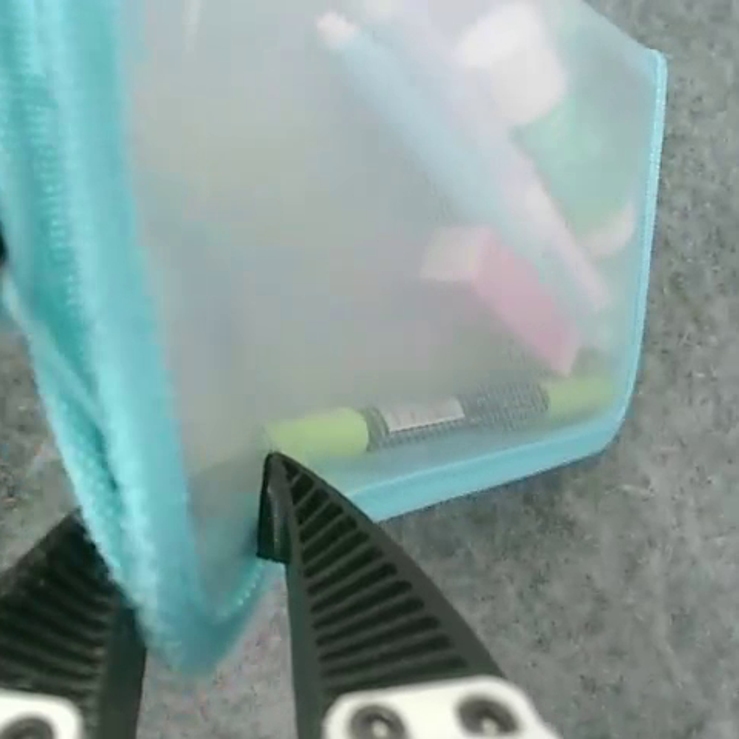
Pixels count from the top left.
[INFO] real length of the pink eraser seen at (499, 291): 5.9 cm
[INFO] measured depth of the pink eraser seen at (499, 291): 20.8 cm
